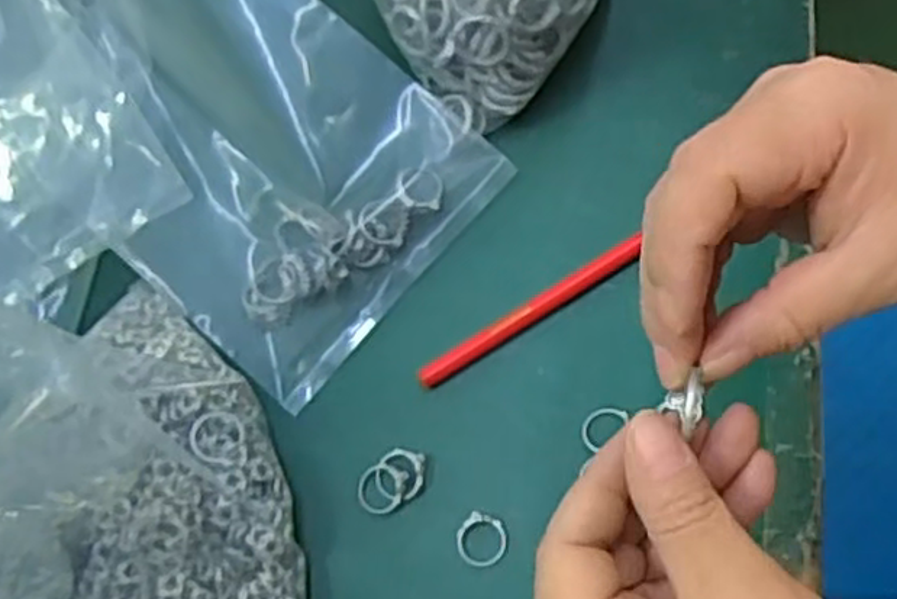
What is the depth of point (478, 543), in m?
0.40
